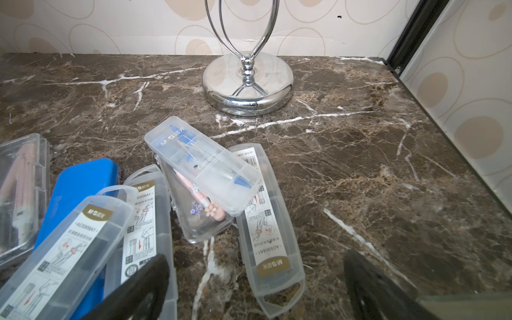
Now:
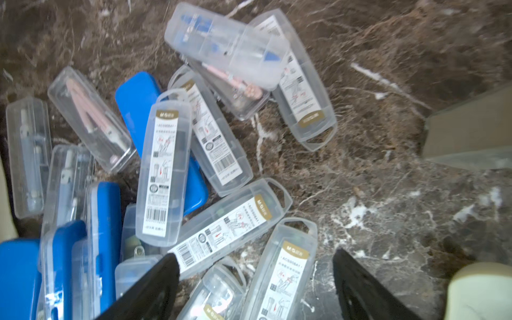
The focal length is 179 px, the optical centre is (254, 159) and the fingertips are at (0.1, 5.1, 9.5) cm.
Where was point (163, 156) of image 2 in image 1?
[51, 273]
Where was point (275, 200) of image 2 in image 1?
out of view
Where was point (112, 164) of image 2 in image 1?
out of view
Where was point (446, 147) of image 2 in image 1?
out of view
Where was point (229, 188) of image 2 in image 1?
out of view
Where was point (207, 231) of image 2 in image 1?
out of view
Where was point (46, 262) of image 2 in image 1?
out of view
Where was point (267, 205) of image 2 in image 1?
out of view
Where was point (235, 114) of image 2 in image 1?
[186, 233]
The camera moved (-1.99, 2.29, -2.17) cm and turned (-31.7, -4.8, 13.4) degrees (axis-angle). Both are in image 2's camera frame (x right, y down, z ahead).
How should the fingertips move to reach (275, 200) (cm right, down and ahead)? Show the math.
Match in image 1: out of view, so can't triangulate
Estimated depth: about 17.2 cm
Right of the camera: about 2.0 cm
Down from the camera: about 3.7 cm
Offset = (right, down, depth) - fingertips = (2.0, 3.7, 17.2) - (0.1, 5.1, 9.5) = (1.9, -1.4, 7.7) cm
Is that point where the fingertips would close? no
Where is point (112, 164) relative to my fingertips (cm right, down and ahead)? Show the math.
Match in image 1: out of view, so can't triangulate
Estimated depth: about 20.9 cm
Right of the camera = (x - centre x) * depth / focal length = (112 - 254) * 20.9 / 179 = -16.6 cm
Down from the camera = (y - centre y) * depth / focal length = (164 - 159) * 20.9 / 179 = 0.6 cm
Offset = (right, down, depth) - fingertips = (-16.6, 0.6, 20.9) - (0.1, 5.1, 9.5) = (-16.7, -4.5, 11.4) cm
Is that point where the fingertips would close? no
